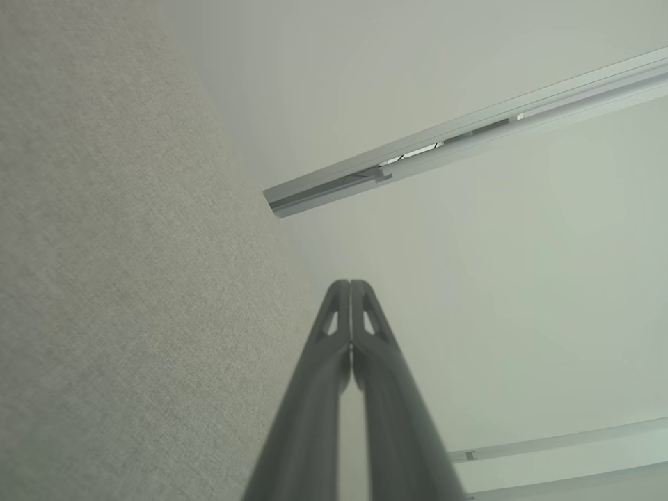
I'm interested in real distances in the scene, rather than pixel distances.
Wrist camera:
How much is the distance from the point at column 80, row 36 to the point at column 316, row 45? Approximately 17 in
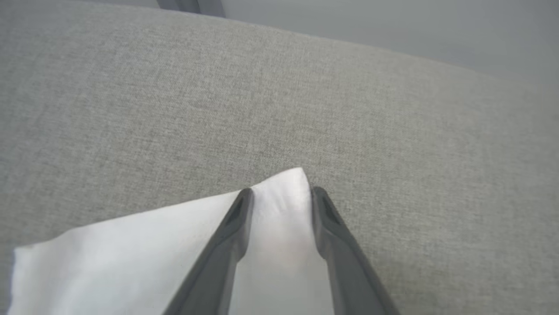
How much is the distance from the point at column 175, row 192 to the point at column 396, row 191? Approximately 5 in
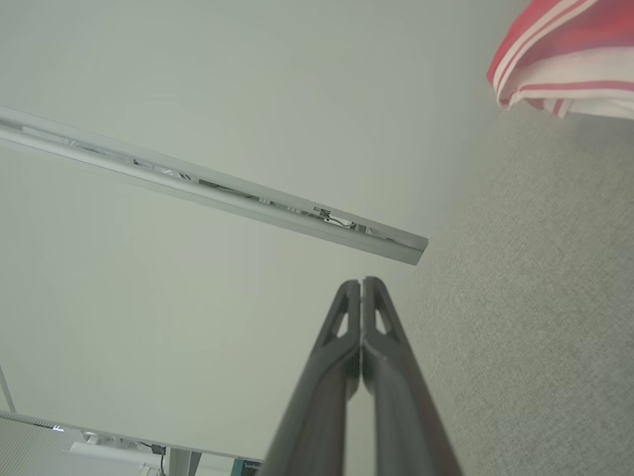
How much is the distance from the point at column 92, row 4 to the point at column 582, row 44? Approximately 19 in
